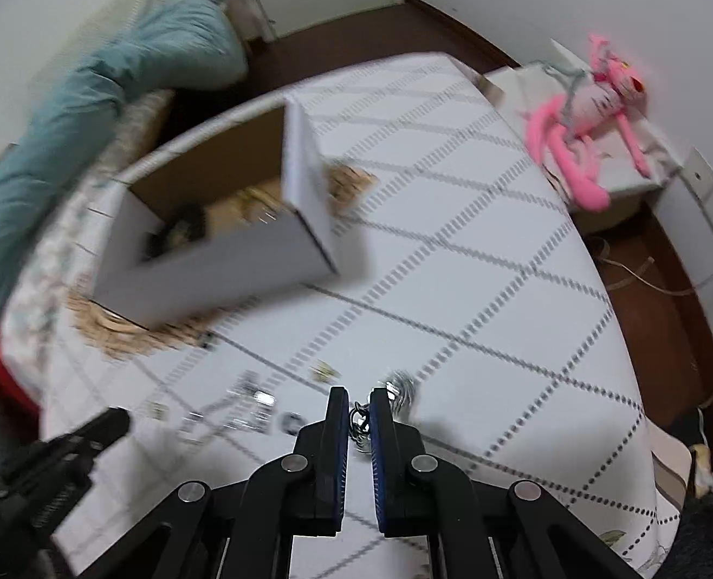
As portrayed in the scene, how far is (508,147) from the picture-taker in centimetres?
23.4

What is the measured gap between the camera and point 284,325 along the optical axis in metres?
0.213

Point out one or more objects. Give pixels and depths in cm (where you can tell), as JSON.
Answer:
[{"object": "pink plush toy", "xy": [588, 107], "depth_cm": 47.3}, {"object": "heavy silver chain", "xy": [401, 381]}]

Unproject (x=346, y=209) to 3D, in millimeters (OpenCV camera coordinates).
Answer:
(-7, -59, 243)

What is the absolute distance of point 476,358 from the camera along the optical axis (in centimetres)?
17.3

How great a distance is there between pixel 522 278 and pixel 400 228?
0.285ft

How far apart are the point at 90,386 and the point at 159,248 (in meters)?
0.157

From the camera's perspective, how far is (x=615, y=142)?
49.0 centimetres

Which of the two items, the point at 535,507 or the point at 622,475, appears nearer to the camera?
the point at 535,507

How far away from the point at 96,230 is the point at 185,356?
306 millimetres

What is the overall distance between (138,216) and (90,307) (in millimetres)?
137

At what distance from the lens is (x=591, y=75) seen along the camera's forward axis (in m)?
0.451

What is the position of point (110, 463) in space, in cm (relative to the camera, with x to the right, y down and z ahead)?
(-21.3, 14.4, 19.9)

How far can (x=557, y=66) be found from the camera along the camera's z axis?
1.802 feet

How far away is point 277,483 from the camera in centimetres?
6.8

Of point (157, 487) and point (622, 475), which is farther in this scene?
point (157, 487)

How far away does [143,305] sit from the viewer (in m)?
0.210

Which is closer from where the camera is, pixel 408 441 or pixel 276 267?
pixel 408 441
